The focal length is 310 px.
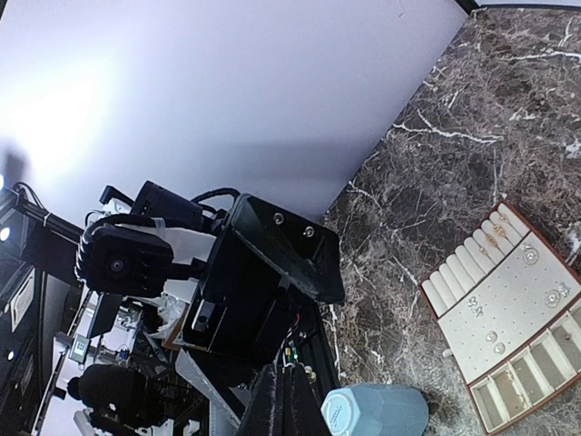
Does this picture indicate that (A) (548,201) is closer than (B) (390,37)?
Yes

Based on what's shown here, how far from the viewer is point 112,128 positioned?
0.595 metres

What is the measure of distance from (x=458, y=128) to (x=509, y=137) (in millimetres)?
107

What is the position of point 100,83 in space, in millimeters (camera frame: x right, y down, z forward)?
(-386, -288, 541)

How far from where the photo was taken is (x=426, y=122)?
52.1cm

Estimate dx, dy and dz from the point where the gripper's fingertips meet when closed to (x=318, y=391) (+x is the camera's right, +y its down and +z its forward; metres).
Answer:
(0.060, 0.232, 0.365)

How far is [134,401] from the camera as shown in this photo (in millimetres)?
2065

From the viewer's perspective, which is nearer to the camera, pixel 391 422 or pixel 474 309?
pixel 391 422

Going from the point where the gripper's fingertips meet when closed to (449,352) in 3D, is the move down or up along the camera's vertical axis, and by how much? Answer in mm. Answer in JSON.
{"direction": "down", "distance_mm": 91}

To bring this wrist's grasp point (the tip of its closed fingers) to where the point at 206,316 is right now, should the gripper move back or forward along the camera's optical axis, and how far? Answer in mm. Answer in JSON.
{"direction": "forward", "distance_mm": 95}

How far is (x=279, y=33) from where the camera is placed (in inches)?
21.58

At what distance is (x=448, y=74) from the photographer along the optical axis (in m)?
0.504

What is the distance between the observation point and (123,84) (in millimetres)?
553

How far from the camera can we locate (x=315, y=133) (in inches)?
26.16

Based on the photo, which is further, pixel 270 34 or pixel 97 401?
pixel 97 401

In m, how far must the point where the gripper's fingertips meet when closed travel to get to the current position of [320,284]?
0.049

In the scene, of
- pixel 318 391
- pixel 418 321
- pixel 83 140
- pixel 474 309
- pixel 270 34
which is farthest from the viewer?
pixel 83 140

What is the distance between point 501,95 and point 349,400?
469mm

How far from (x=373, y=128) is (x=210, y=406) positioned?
84.5 cm

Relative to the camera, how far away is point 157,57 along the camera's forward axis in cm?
53.8

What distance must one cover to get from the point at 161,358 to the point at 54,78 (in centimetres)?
335.8

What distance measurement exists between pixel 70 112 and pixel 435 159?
2.447 feet

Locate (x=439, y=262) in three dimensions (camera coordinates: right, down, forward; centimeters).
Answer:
(21.2, 5.8, 37.8)

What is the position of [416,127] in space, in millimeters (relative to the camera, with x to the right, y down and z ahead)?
(258, -175, 542)

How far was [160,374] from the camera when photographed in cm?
296.9

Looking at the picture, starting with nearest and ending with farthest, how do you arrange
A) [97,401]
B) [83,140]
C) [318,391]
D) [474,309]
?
[474,309] < [318,391] < [83,140] < [97,401]

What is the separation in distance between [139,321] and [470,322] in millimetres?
3820
